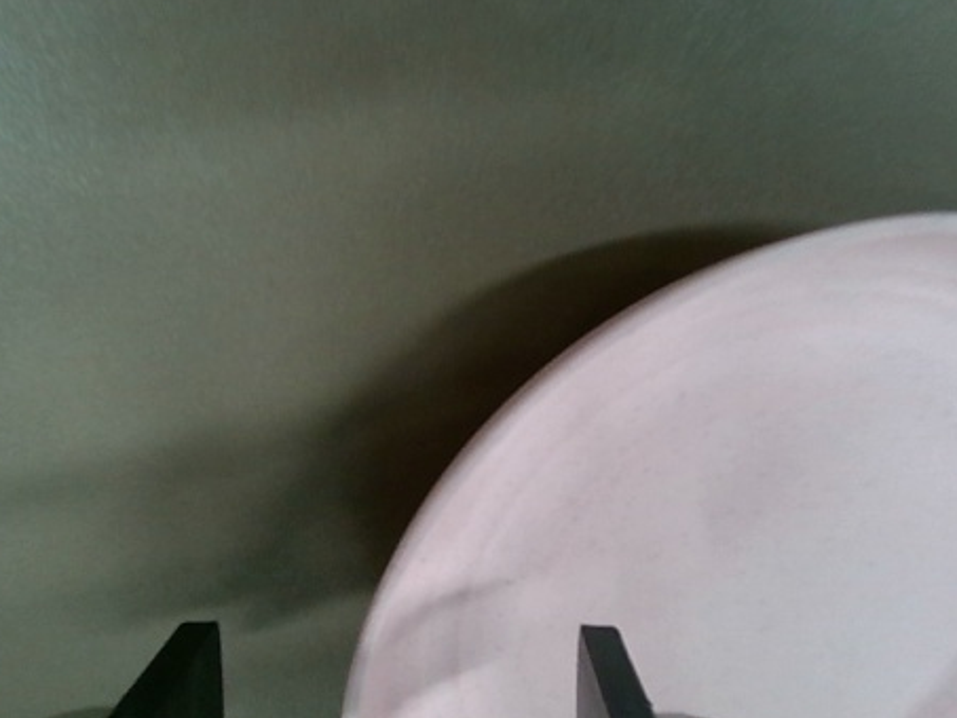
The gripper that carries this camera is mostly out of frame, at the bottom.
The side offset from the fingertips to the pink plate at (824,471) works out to 93 millimeters right.
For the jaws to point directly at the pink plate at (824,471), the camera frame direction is up.
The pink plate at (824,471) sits 178 millimeters from the camera.
